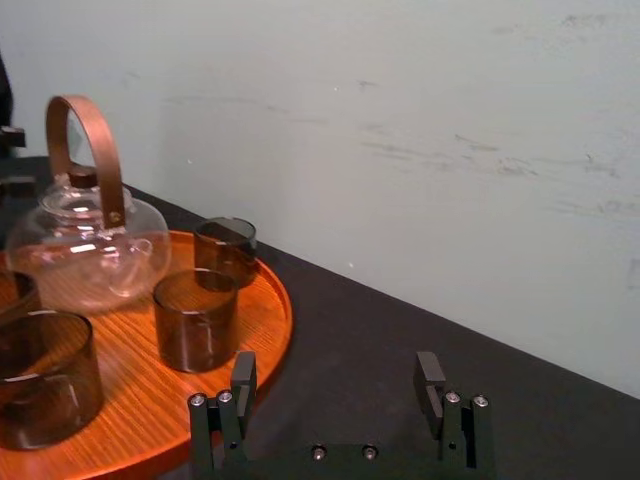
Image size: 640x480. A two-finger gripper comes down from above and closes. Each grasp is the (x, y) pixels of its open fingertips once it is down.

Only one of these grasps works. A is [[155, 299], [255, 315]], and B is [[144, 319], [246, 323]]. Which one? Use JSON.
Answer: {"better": "B", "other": "blocked"}

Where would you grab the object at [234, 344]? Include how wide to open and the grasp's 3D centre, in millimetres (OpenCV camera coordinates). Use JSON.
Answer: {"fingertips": [[140, 322], [250, 314]], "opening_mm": 86, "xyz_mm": [-102, 59, 321]}

